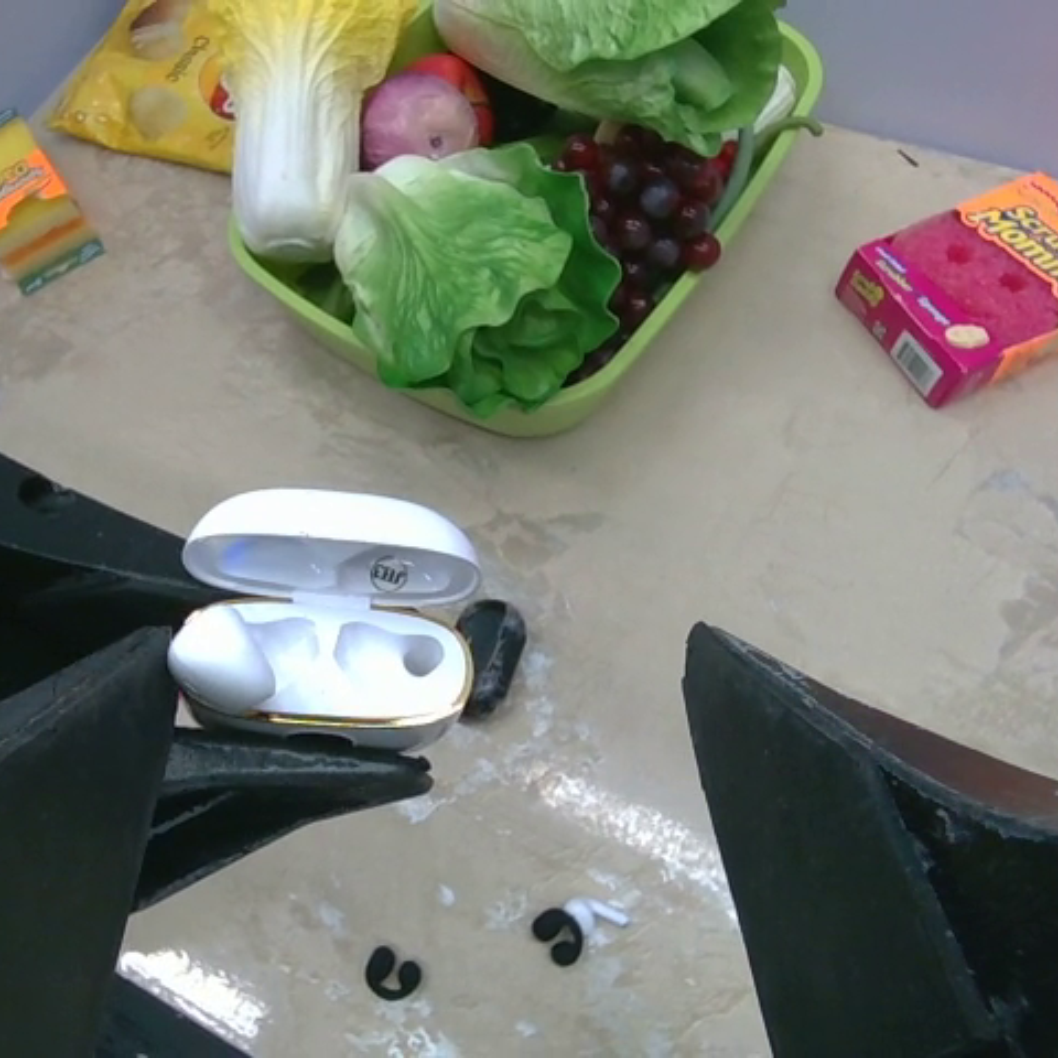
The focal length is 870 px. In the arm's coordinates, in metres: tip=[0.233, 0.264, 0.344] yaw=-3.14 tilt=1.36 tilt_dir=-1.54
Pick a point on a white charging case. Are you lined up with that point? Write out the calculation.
White charging case: at (325, 649)
Where the gripper would land if it went straight down: (436, 665)
Gap right in the picture ≈ -0.020 m
Gap up in the picture ≈ 0.002 m
Picture right, in the arm's axes = (cos(yaw), sin(yaw)) = (cos(-3.14), sin(-3.14)) = (-1.000, -0.002)
Picture up, in the arm's axes = (-sin(yaw), cos(yaw)) = (0.002, -1.000)
Move = gap right × picture right + gap up × picture up = -0.020 × (-1.000, -0.002) + 0.002 × (0.002, -1.000) = (0.020, -0.002) m
New position = tip + move = (0.233, 0.264) + (0.020, -0.002) = (0.253, 0.262) m
Distance to move = √(0.020² + (-0.002)²) = 0.02010 m
Lined up (within 0.02 m)? 0.02010 ≥ 0.02, so no
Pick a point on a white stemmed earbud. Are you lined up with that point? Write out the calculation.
White stemmed earbud: at (217, 662)
Where the gripper would land if it went straight down: (436, 665)
Gap right in the picture ≈ -0.035 m
Gap up in the picture ≈ -0.004 m
Picture right, in the arm's axes = (cos(yaw), sin(yaw)) = (cos(-3.14), sin(-3.14)) = (-1.000, -0.002)
Picture up, in the arm's axes = (-sin(yaw), cos(yaw)) = (0.002, -1.000)
Move = gap right × picture right + gap up × picture up = -0.035 × (-1.000, -0.002) + (-0.004) × (0.002, -1.000) = (0.035, 0.004) m
New position = tip + move = (0.233, 0.264) + (0.035, 0.004) = (0.268, 0.268) m
Distance to move = √(0.035² + 0.004²) = 0.035 m
Lined up (within 0.02 m)? 0.035 ≥ 0.02, so no
